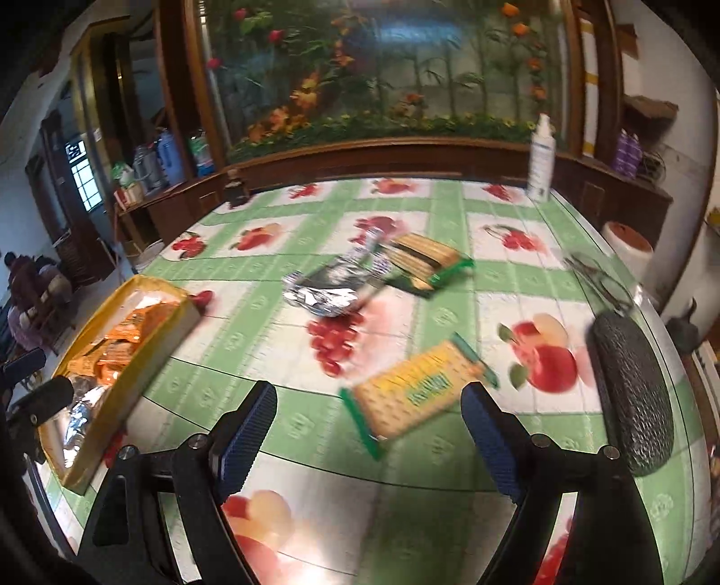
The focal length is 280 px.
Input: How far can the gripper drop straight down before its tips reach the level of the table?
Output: 2.8 inches
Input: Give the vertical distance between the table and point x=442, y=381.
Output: 0.7 inches
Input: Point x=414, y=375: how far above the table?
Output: 0.8 inches
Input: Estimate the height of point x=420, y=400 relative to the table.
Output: 0.7 inches
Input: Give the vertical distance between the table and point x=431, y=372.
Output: 0.7 inches
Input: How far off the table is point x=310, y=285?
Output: 1.2 inches
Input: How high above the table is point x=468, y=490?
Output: 0.0 inches
